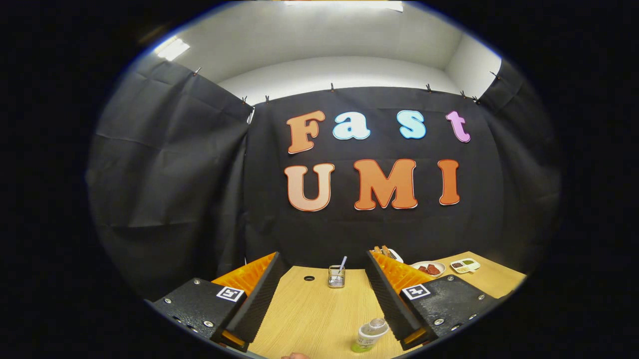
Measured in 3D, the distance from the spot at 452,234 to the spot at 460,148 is 671mm.
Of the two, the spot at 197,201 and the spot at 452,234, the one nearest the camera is the spot at 197,201.
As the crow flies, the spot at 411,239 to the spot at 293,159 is 900mm.
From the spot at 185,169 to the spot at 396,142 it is 1197mm.
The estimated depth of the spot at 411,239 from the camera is 799mm.
